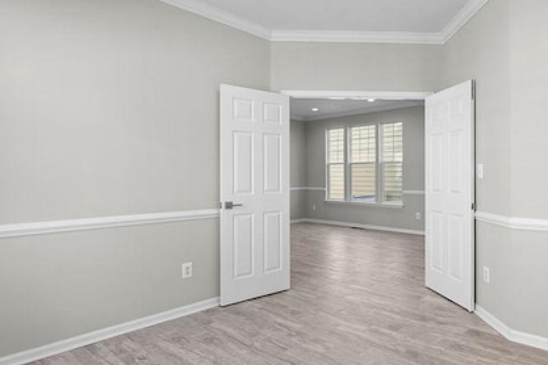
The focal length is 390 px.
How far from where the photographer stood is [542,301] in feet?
8.34

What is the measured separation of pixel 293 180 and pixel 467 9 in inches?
277

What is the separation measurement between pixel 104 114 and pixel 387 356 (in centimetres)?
275

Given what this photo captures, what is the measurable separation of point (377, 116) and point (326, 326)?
630 centimetres

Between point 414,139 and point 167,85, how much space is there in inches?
227

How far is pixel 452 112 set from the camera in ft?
11.7

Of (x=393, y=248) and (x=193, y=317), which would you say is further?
(x=393, y=248)

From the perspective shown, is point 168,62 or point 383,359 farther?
point 168,62

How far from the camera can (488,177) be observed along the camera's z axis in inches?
121

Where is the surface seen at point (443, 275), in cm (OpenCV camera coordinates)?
(175, 95, 374)

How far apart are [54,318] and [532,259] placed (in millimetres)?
3462

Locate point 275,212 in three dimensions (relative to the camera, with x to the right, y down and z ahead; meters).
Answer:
(0.03, 0.31, 4.12)

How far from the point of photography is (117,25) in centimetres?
326

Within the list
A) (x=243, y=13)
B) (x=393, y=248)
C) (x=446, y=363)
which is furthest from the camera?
(x=393, y=248)

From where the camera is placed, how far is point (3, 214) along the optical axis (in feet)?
9.10

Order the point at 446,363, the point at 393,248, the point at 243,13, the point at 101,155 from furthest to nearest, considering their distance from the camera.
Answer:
the point at 393,248 → the point at 243,13 → the point at 101,155 → the point at 446,363

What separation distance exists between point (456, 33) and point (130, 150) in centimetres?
324

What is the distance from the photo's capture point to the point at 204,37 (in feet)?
12.3

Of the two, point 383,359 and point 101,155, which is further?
point 101,155

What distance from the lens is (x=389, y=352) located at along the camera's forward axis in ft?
8.61

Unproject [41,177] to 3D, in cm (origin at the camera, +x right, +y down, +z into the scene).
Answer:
(-157, -3, 291)

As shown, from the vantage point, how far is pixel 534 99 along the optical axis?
2.60 meters

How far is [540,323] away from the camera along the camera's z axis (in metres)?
2.54
